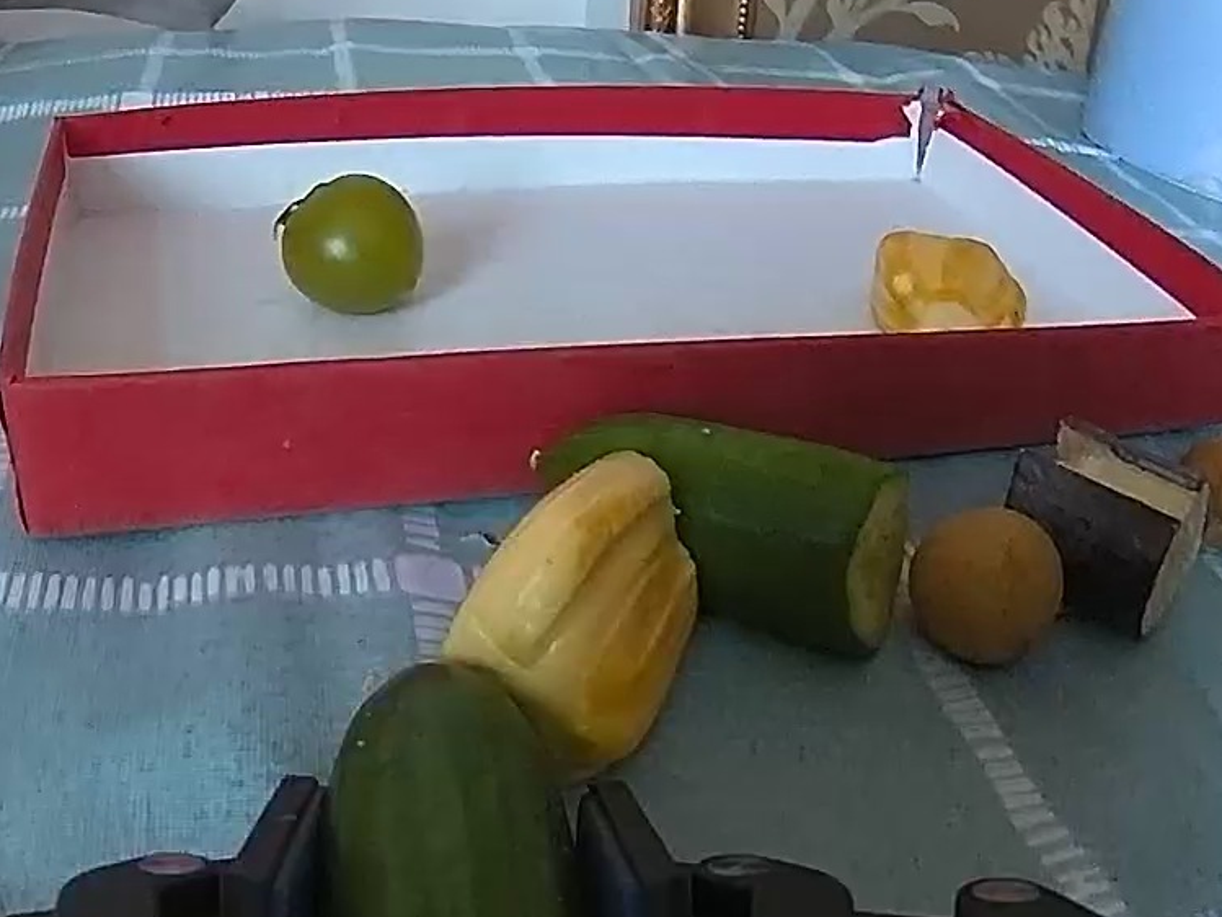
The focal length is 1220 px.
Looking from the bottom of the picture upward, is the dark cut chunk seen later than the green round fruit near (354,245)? no
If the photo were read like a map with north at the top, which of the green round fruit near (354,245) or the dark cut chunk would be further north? the green round fruit
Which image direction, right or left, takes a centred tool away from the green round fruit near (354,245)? right
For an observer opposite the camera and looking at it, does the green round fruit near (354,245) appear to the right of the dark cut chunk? yes
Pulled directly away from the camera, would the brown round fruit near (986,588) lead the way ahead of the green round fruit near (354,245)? no
